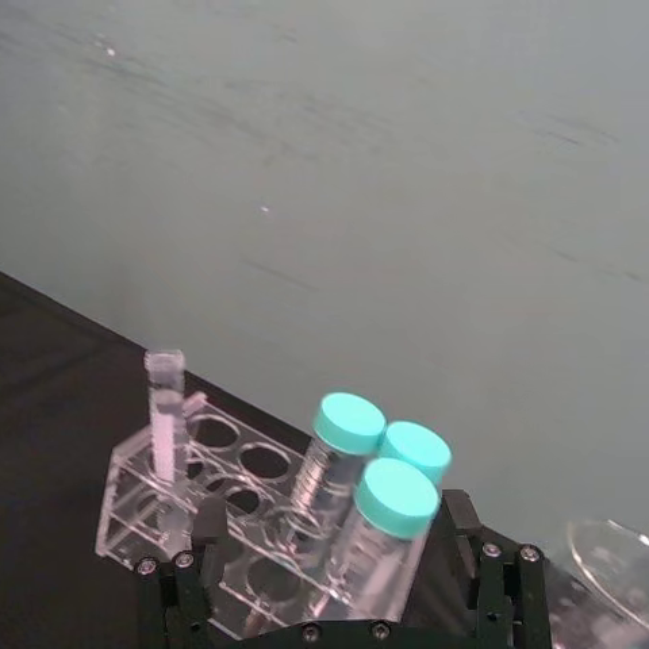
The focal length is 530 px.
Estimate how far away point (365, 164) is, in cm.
70.5
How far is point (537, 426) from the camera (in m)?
0.718
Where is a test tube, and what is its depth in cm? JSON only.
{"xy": [166, 365], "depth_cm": 25.7}
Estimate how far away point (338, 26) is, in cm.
66.6
